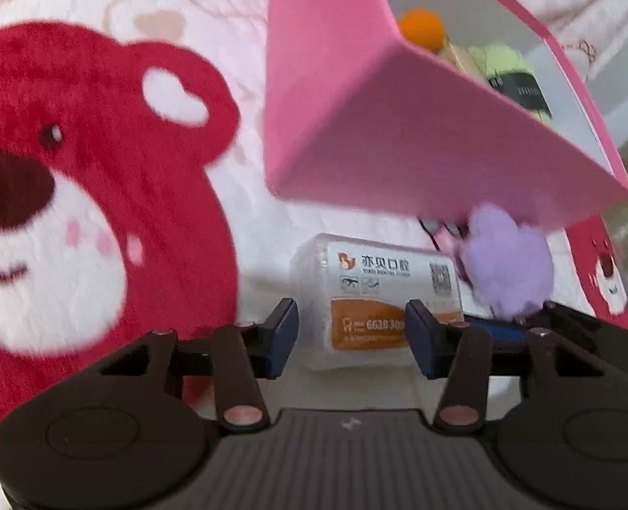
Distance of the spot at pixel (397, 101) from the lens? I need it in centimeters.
around 11.9 cm
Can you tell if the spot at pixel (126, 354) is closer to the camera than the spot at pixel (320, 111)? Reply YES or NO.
YES
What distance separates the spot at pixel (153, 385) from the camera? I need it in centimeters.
around 6.8 cm
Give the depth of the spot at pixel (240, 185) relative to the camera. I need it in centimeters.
around 18.1 cm
